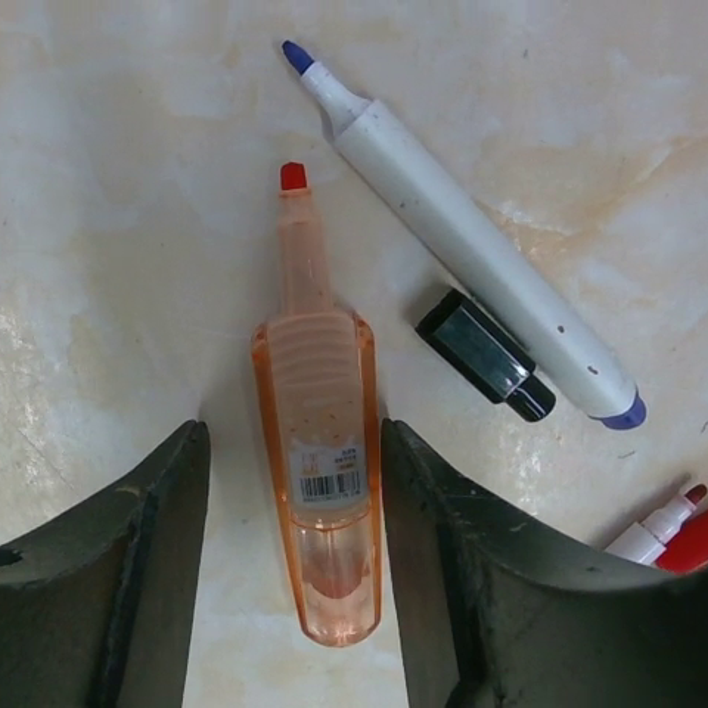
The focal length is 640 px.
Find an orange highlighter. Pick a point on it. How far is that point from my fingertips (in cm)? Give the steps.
Where the fingertips would meet: at (295, 437), depth ~ 14.9 cm
Orange highlighter: at (313, 347), depth ~ 13.5 cm
Ahead = object depth - fingertip depth = 13.5 - 14.9 = -1.4 cm
Right of the fingertips ~ 0.4 cm
Down from the fingertips ~ -2.1 cm
Distance = sqrt(ahead**2 + right**2 + down**2) = sqrt((-1.4)**2 + 0.4**2 + (-2.1)**2) = 2.6 cm
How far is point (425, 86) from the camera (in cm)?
13.2
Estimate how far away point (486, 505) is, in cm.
9.4
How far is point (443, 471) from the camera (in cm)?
10.8
